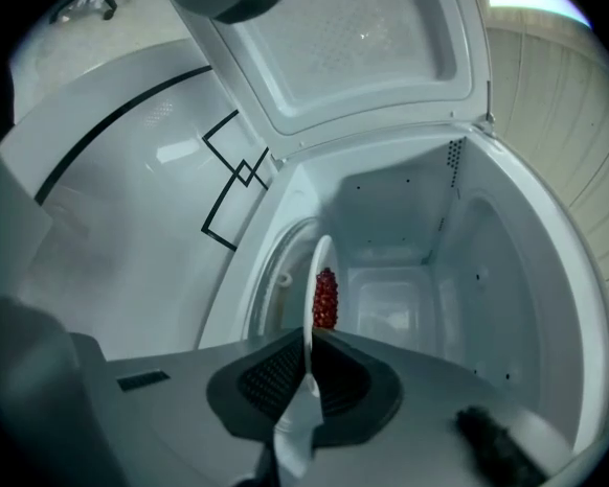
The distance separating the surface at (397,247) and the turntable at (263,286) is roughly 26.2 centimetres.
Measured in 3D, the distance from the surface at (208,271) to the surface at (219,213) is 5.3 centimetres.
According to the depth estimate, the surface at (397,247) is 27.2 centimetres from the camera.
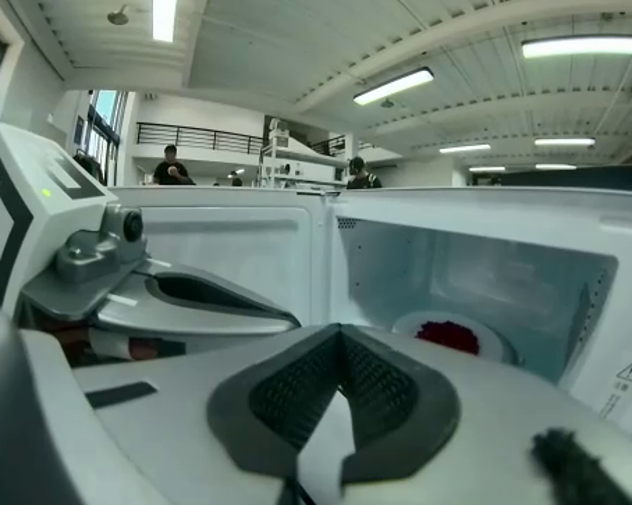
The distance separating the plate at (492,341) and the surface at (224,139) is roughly 619.7 centimetres.
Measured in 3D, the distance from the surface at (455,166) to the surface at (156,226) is 518.9 centimetres.
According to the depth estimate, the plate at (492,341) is 22.6 centimetres from the camera.
